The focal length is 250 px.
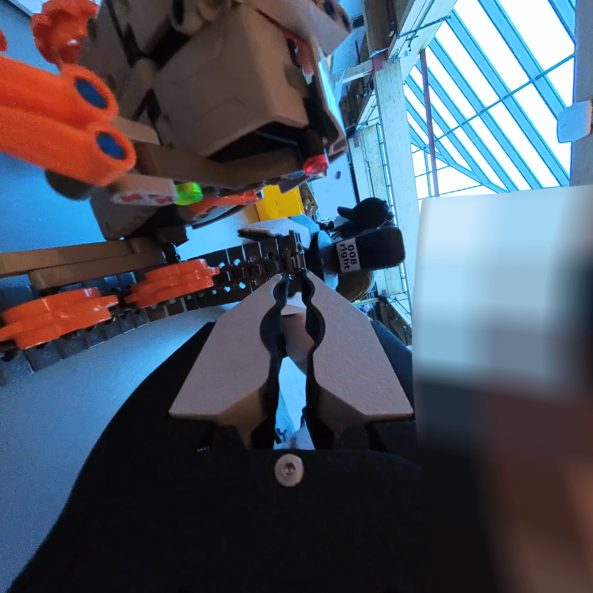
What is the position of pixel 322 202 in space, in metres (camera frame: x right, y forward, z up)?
(0.408, 3.935, 1.483)

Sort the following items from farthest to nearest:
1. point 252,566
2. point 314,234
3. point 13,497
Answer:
point 314,234 → point 13,497 → point 252,566

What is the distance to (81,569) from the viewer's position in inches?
1.53

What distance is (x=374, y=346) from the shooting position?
0.277 ft

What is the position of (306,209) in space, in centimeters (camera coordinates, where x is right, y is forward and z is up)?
(3.6, 90.0, 31.4)

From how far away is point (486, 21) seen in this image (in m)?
4.092

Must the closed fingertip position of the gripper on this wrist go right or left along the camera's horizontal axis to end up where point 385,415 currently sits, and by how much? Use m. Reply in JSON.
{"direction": "right", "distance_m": 0.023}

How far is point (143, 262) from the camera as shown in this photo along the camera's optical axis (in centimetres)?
11.5

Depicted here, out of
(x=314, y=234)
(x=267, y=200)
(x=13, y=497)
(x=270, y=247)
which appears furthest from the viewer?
(x=267, y=200)

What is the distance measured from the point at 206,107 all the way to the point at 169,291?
72 mm

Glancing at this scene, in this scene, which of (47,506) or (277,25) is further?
(47,506)

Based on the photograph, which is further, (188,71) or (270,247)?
(270,247)

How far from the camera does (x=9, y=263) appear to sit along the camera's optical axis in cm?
7.9

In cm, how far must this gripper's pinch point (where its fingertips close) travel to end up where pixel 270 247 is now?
2.8

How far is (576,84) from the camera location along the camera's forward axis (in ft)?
5.931

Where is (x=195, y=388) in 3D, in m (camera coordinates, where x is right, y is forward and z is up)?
(-0.029, 0.071, -0.026)

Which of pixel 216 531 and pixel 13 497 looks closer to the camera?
pixel 216 531

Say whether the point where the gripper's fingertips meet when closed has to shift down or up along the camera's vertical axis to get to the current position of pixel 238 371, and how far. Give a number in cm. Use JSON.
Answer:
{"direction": "down", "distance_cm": 3.7}

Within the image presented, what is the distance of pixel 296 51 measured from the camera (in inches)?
2.74

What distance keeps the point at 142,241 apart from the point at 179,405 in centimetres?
8.4

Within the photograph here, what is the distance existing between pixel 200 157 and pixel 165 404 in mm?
67

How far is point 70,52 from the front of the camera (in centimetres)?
10.8

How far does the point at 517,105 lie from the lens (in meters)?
4.359

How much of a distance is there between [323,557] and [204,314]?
0.811ft

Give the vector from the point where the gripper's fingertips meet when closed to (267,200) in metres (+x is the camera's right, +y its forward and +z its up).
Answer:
(-0.070, 0.442, 0.216)

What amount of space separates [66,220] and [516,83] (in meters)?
6.585

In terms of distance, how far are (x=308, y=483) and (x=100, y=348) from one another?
150 millimetres
